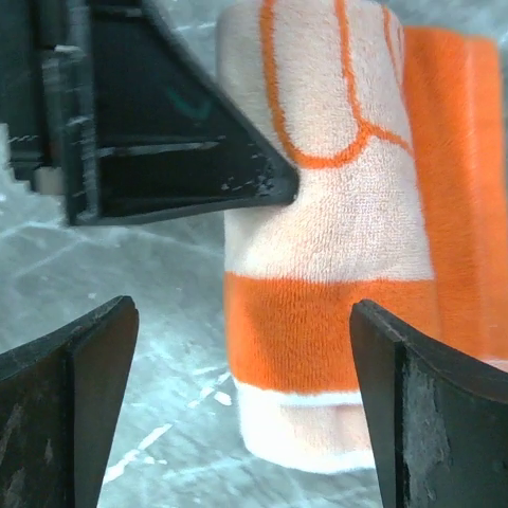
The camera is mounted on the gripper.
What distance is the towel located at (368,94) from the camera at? 18 cm
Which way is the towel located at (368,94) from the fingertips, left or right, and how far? right 5 cm
